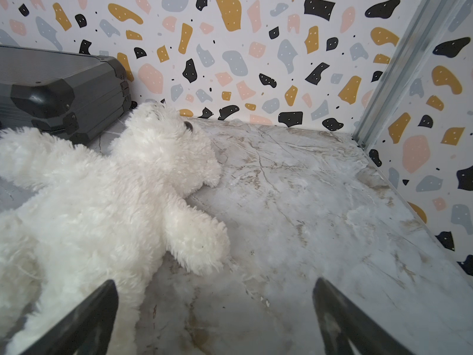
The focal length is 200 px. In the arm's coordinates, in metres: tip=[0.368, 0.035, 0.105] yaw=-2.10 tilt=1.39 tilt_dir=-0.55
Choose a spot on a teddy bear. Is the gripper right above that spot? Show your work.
Teddy bear: at (101, 222)
Going straight down, the gripper lands at: (205, 351)
Offset right in the picture ~ -0.081 m
Offset up in the picture ~ 0.053 m
Picture right, in the arm's axes = (cos(yaw), sin(yaw)) = (cos(-2.10), sin(-2.10)) = (-0.505, -0.863)
Picture up, in the arm's axes = (-sin(yaw), cos(yaw)) = (0.863, -0.505)
Move = offset right * picture right + offset up * picture up = -0.081 * (-0.505, -0.863) + 0.053 * (0.863, -0.505) = (0.087, 0.043) m
New position = tip + move = (0.368, 0.035) + (0.087, 0.043) = (0.455, 0.078) m
Distance to move = sqrt(0.087**2 + 0.043**2) = 0.097 m
Lined up (within 0.02 m)? 0.097 >= 0.02, so no
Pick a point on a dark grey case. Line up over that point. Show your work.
Dark grey case: at (2, 86)
Going straight down, the gripper lands at: (205, 351)
Offset right in the picture ~ -0.270 m
Offset up in the picture ~ 0.227 m
Picture right, in the arm's axes = (cos(yaw), sin(yaw)) = (cos(-2.10), sin(-2.10)) = (-0.505, -0.863)
Picture up, in the arm's axes = (-sin(yaw), cos(yaw)) = (0.863, -0.505)
Move = offset right * picture right + offset up * picture up = -0.270 * (-0.505, -0.863) + 0.227 * (0.863, -0.505) = (0.332, 0.118) m
New position = tip + move = (0.368, 0.035) + (0.332, 0.118) = (0.700, 0.153) m
Distance to move = sqrt(0.332**2 + 0.118**2) = 0.352 m
Lined up already (within 0.02 m)? 0.352 >= 0.02, so no
